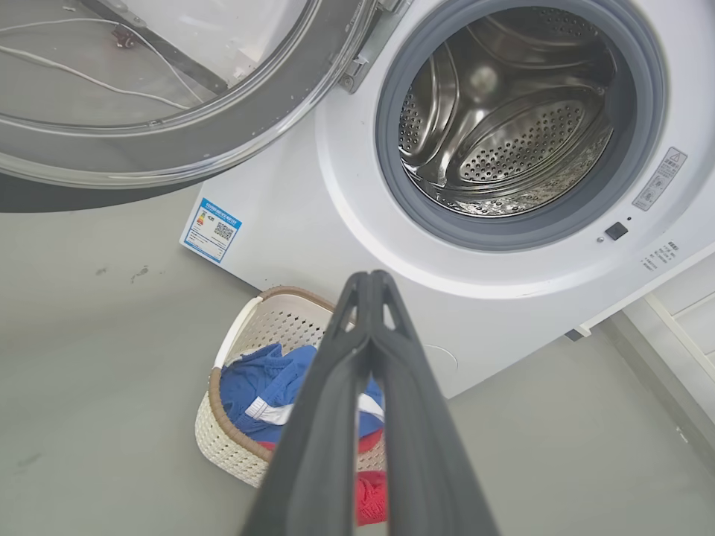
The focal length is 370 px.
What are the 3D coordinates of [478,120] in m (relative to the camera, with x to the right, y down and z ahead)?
(0.268, -0.328, 0.784)

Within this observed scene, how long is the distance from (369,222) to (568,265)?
309mm

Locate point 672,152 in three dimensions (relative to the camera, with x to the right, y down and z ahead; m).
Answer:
(0.386, -0.142, 0.405)

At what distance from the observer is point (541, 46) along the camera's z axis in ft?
2.193

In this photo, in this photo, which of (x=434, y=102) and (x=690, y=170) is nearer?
(x=690, y=170)

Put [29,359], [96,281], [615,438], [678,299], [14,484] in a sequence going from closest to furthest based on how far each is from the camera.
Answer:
[14,484], [29,359], [96,281], [615,438], [678,299]

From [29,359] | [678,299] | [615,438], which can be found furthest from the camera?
[678,299]

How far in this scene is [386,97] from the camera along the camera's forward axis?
1.463 feet

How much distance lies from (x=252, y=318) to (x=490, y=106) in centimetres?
65.0

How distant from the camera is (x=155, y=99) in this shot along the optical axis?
0.913 m

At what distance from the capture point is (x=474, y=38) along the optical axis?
686 millimetres

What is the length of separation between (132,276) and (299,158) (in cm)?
33.5

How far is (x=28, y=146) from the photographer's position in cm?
22.4

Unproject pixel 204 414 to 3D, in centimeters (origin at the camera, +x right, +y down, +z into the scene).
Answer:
(-17.0, 16.3, 42.0)

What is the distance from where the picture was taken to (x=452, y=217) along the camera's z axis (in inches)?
20.97

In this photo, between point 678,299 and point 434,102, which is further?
point 678,299

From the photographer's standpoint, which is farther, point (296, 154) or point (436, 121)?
point (436, 121)

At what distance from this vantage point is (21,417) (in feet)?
1.390

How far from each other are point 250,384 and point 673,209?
612 mm

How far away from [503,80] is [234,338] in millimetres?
713

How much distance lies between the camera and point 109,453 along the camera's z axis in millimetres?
446

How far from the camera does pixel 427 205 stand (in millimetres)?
527

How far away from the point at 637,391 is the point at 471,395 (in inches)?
41.16
